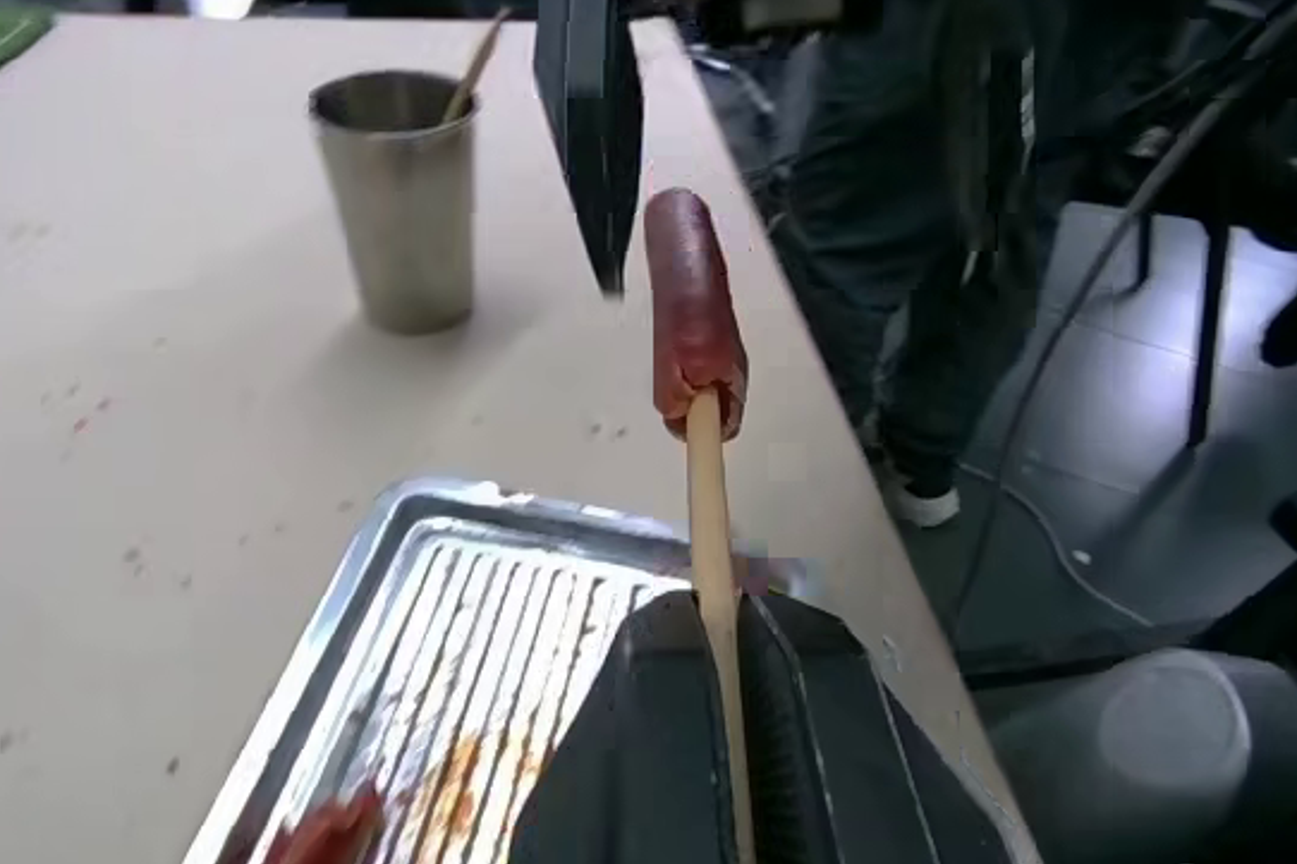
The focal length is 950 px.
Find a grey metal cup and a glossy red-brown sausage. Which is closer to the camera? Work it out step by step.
Grey metal cup: at (400, 199), depth: about 35.0 cm
Glossy red-brown sausage: at (697, 307), depth: about 13.3 cm
Compare the depths: 13.3 < 35.0
Answer: glossy red-brown sausage
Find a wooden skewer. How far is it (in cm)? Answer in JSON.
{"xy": [714, 546], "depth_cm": 10.5}
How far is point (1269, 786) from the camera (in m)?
0.375
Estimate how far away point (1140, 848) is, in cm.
41.1
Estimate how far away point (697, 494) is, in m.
0.114
